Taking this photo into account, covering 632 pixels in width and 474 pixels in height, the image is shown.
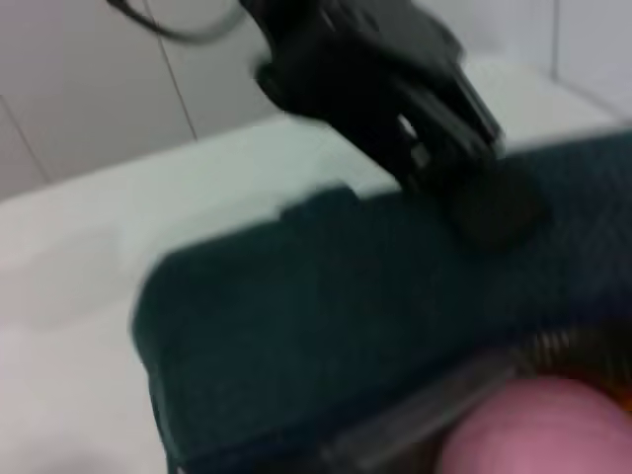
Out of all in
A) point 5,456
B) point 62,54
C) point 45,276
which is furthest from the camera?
point 62,54

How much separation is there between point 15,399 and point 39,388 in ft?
0.056

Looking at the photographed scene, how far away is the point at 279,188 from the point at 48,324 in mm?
235

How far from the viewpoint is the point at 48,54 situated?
1.205m

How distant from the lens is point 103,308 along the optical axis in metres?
0.478

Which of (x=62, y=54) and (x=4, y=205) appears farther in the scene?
(x=62, y=54)

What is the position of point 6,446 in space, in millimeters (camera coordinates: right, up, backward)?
(-200, -132, -382)

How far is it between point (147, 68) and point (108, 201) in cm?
72.8

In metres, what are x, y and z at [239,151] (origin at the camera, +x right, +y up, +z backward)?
(-0.091, 0.095, -0.654)

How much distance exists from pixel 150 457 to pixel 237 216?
247mm

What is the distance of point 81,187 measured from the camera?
0.641 meters

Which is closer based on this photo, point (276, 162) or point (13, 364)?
point (13, 364)

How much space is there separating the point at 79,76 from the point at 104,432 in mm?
1044

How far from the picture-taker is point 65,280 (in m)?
0.514

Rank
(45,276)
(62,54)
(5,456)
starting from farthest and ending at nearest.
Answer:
1. (62,54)
2. (45,276)
3. (5,456)

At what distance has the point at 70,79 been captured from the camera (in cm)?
124.6

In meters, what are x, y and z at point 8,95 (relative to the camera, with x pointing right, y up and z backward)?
(-0.648, 0.296, -1.245)

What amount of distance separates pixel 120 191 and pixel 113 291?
16.5 cm

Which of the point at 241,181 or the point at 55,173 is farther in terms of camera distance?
the point at 55,173

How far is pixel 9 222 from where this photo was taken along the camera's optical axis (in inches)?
23.85

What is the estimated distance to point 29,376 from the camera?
1.410 ft

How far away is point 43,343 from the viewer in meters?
0.456

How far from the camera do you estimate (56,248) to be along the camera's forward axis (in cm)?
55.6
